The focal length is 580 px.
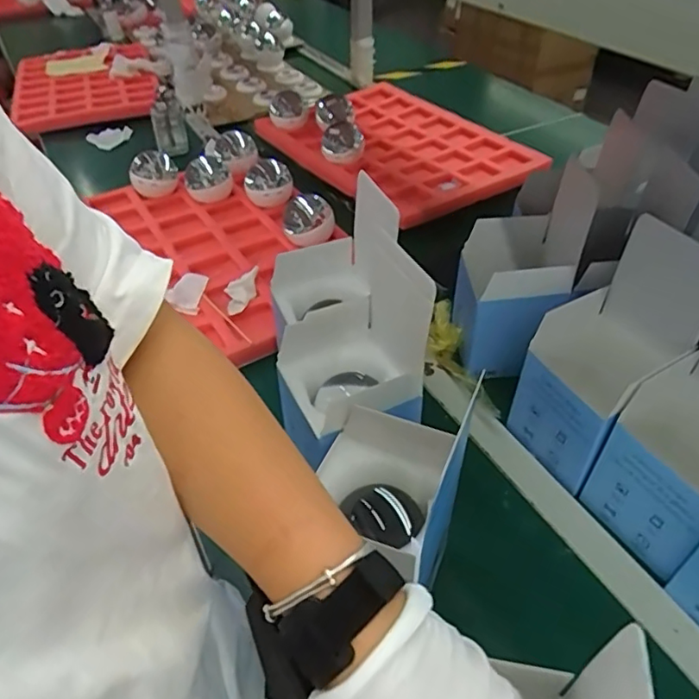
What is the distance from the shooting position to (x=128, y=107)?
1.39 metres

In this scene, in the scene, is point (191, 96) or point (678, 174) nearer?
point (678, 174)

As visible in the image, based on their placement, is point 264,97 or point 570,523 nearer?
point 570,523

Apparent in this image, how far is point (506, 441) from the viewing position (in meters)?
0.63

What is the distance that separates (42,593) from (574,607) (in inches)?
17.92

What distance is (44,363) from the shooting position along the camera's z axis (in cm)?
19.6

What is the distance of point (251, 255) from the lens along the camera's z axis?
0.85 metres

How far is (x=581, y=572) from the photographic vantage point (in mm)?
521

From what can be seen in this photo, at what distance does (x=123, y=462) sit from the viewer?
24.0cm

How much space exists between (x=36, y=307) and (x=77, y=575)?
109 mm

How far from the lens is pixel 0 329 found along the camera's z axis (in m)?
0.18

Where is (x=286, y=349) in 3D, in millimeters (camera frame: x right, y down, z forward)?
(-61, 0, 562)

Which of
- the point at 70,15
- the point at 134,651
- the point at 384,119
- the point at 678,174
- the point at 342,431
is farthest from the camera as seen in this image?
the point at 70,15

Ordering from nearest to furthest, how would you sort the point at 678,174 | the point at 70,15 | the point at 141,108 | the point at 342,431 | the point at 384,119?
1. the point at 342,431
2. the point at 678,174
3. the point at 384,119
4. the point at 141,108
5. the point at 70,15

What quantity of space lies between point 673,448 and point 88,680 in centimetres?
52.6

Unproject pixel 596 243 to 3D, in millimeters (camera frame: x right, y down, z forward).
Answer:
(311, -133, 724)

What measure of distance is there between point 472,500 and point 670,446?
0.20 meters

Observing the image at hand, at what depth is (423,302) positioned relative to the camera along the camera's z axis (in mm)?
464

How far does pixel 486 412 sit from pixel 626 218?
0.968 ft

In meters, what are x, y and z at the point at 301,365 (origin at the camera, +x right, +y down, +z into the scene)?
(-0.046, 0.015, 0.550)

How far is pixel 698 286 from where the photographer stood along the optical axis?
1.621 feet

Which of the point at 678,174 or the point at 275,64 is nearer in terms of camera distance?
the point at 678,174

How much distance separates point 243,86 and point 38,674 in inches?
56.10
